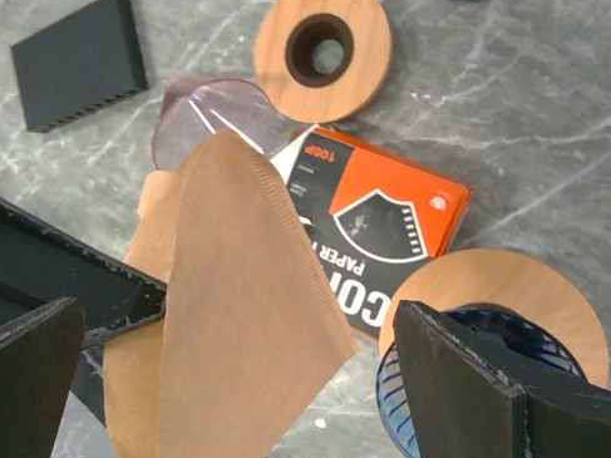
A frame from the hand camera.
the brown paper filter @ <217, 373> depth estimate - 172 mm
the brown paper filter @ <217, 373> offset left or right - left 7 mm
